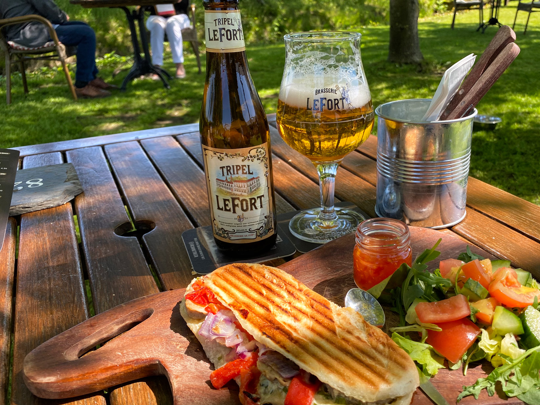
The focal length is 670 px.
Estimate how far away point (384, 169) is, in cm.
61.0
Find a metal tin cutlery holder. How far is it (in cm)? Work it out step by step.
Position in the image: (422, 164)
Edge pixels: (411, 98), (431, 227)
Span in the image = sqrt((431 - 411)^2 + (227 - 98)^2) = 131 px
Actual span ≈ 11.6 cm
Distance from the camera = focal length * actual span / span in the image = 670 * 11.6 / 131 = 59.3 cm
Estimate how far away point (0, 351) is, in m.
0.48
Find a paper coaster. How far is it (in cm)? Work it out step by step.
Position in the image: (217, 258)
Edge pixels: (186, 249), (295, 250)
Span in the image = sqrt((295 - 186)^2 + (250 - 249)^2) = 109 px
Actual span ≈ 9.5 cm
Distance from the camera = focal length * actual span / span in the image = 670 * 9.5 / 109 = 58.4 cm
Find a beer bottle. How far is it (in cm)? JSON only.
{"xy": [233, 132], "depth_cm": 56.3}
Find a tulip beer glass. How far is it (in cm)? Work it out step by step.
Position in the image: (323, 119)
Edge pixels: (323, 31), (323, 242)
Span in the image = 242 - 31 = 211 px
Actual span ≈ 17.9 cm
Distance from the camera = focal length * actual span / span in the image = 670 * 17.9 / 211 = 56.8 cm
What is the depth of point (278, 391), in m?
0.42
